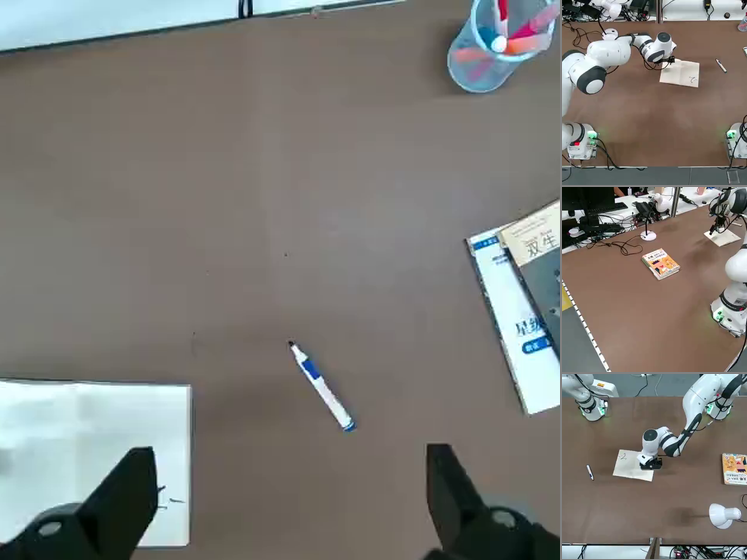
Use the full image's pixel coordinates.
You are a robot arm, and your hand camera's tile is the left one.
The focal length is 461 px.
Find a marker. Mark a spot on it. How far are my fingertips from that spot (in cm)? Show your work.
Where the fingertips would meet: pixel (295, 448), depth: about 15.6 cm
Marker: pixel (322, 387), depth: about 58.3 cm
Forward = object depth - fingertip depth = 58.3 - 15.6 = 42.7 cm
Right of the fingertips: about 1.0 cm
Down from the fingertips: about 7.3 cm
Distance = sqrt(forward^2 + right^2 + down^2) = sqrt(42.7^2 + 1.0^2 + 7.3^2) = 43.3 cm
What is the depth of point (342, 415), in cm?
58.4
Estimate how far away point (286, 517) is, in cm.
59.8
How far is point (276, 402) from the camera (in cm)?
59.4
